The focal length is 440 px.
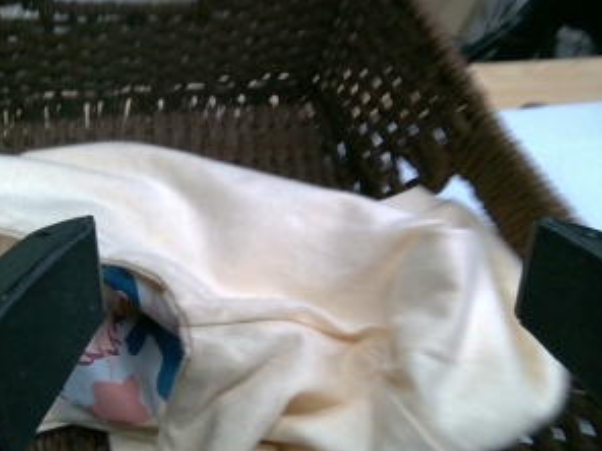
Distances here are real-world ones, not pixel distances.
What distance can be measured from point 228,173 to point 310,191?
0.038 meters

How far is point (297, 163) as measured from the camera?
0.291 m

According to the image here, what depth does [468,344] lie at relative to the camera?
13.3cm

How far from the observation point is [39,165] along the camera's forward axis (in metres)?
0.177

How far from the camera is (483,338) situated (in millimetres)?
135

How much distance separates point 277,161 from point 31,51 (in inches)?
6.26

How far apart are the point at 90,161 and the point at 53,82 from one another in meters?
0.102

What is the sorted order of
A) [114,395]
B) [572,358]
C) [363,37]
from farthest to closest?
[363,37] > [114,395] > [572,358]

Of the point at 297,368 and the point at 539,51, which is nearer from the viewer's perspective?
the point at 297,368

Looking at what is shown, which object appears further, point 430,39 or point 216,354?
point 430,39

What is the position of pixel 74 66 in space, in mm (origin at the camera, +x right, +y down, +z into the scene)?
(-138, -97, 257)

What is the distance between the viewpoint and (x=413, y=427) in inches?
4.70

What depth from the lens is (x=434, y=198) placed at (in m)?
0.204

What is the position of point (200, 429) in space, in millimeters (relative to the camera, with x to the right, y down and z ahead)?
(-33, 66, 141)

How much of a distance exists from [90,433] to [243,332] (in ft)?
0.319

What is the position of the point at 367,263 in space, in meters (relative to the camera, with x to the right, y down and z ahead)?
(0.025, 0.014, 0.173)

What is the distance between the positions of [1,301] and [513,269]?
0.522 feet

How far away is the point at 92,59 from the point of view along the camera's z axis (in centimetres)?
25.8

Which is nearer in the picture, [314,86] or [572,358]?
[572,358]

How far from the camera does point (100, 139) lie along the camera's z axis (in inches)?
10.70

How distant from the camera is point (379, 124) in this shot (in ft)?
0.821

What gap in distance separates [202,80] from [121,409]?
0.699ft

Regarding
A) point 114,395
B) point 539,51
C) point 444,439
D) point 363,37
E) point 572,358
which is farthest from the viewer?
point 539,51
